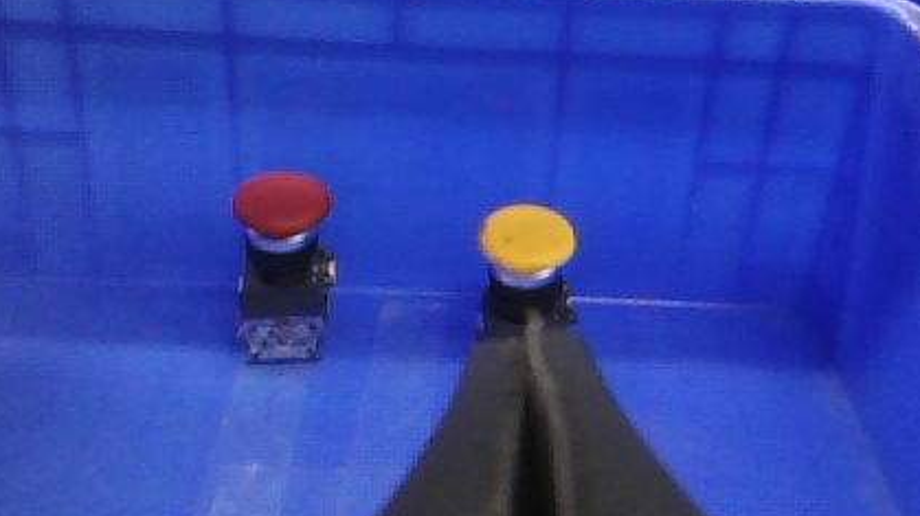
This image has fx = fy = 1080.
[request] Measured side to side, is the yellow button seen at <525, 240> larger than 0.8 inches? Answer yes or no.
[reply] Yes
[request] distance camera the box seen at <896, 339>
Tell me briefly.
[reply] The camera is separated from the box seen at <896, 339> by 16.7 inches.
[request] What's the range from the camera to the yellow button seen at <525, 240>? Tell me briefly.
[reply] The yellow button seen at <525, 240> has a depth from the camera of 16.7 inches.
